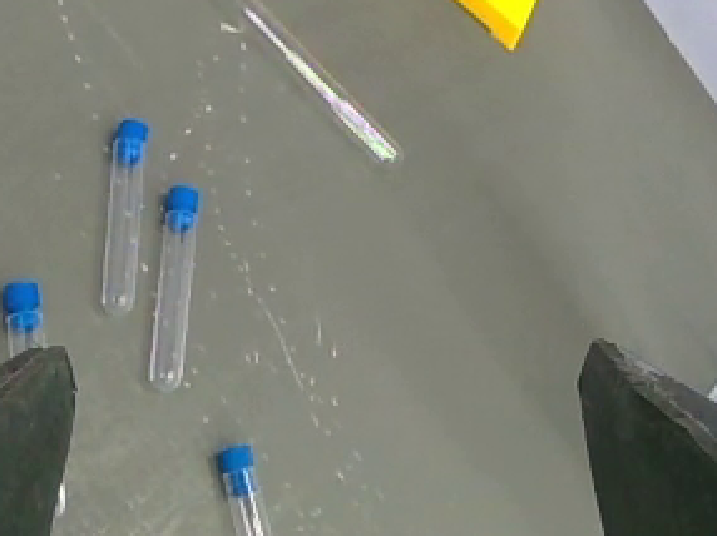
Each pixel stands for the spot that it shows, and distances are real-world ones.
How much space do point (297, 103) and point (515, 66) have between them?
165 millimetres

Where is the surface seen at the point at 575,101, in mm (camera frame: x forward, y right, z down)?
(602, 132, -102)

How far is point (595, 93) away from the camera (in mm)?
615

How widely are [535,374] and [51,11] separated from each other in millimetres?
291

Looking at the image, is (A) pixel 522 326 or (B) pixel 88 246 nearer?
(B) pixel 88 246

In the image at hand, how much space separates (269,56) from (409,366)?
16.6cm

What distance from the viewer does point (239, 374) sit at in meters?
0.41

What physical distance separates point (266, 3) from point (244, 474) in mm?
238

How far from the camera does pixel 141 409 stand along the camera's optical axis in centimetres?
38.0

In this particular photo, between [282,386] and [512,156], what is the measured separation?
211 millimetres

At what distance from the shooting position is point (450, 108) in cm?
53.7

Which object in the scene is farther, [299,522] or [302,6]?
[302,6]

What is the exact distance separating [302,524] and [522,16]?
1.094 feet

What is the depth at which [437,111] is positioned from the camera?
20.92 inches

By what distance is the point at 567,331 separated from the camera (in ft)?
1.73

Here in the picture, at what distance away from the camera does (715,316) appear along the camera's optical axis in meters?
0.61

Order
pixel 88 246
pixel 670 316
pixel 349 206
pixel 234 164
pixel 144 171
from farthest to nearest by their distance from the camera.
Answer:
pixel 670 316 → pixel 349 206 → pixel 234 164 → pixel 144 171 → pixel 88 246

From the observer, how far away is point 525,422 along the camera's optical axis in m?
0.49

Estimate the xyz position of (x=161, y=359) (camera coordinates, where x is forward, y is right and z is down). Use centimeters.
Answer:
(39.0, -7.9, 3.6)

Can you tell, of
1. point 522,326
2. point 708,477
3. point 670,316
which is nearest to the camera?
point 708,477

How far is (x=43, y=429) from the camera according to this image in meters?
0.13

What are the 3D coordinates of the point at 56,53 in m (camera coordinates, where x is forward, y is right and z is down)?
(0.412, -0.130, -0.092)

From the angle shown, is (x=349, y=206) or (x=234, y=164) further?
(x=349, y=206)
